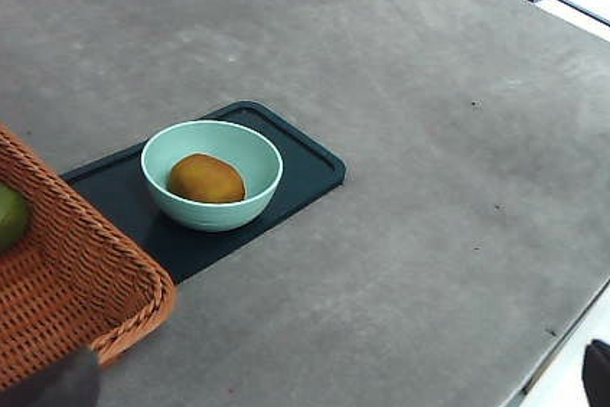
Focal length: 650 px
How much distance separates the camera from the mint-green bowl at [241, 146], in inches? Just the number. 24.4
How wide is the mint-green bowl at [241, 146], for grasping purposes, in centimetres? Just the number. 11.7
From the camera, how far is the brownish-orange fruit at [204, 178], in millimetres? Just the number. 567
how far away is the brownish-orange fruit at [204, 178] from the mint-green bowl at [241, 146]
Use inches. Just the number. 2.6
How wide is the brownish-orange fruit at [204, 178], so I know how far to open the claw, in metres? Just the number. 0.066
